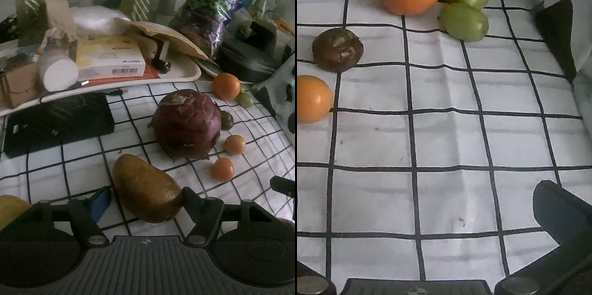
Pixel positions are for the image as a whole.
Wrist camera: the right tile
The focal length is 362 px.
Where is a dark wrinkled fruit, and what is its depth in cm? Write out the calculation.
Pixel: (338, 48)
Endpoints: (313, 62), (359, 38)
Span in the image = sqrt((359 - 313)^2 + (62 - 38)^2) = 52 px
Physical span: about 3.5 cm
Depth = focal length * physical span / span in the image = 362 * 3.5 / 52 = 24.4 cm
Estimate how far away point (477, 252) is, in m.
0.178
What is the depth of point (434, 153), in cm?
21.1
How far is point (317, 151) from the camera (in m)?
0.201
